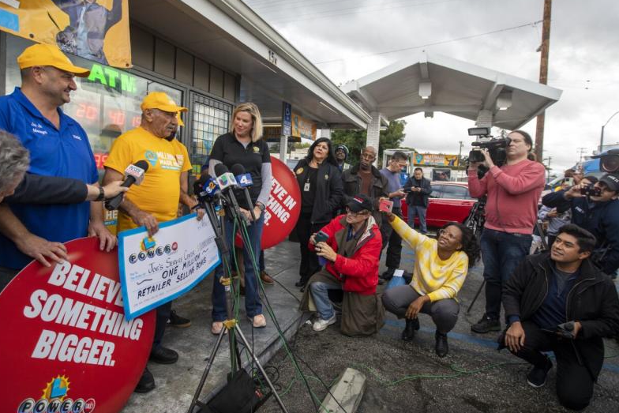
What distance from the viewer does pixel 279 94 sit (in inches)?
269

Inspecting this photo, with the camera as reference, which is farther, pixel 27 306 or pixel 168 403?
pixel 168 403

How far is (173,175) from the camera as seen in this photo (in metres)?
2.30

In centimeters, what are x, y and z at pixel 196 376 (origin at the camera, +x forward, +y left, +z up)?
(226, 76, -113)

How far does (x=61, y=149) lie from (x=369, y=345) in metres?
2.83

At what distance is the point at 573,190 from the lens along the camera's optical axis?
3.74 metres

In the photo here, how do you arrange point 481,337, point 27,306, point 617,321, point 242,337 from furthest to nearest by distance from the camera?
point 481,337, point 617,321, point 242,337, point 27,306

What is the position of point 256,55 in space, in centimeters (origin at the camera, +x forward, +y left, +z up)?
(415, 68, 192)

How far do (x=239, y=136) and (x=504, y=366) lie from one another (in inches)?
117

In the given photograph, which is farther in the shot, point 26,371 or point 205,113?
point 205,113

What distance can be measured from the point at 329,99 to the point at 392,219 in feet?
14.5

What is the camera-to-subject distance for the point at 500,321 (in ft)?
13.1

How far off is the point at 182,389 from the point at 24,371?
0.98m

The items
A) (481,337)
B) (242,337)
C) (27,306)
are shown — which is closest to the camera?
(27,306)

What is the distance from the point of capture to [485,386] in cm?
271

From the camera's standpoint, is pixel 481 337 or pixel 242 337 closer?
pixel 242 337

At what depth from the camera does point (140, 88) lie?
12.4 feet

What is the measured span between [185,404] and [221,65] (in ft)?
14.6

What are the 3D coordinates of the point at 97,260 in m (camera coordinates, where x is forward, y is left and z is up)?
(1.61, 1.05, -0.26)

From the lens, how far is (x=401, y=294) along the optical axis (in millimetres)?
3310

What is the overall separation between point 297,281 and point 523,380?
8.02ft

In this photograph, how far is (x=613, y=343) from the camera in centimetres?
362

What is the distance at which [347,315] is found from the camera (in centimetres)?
332
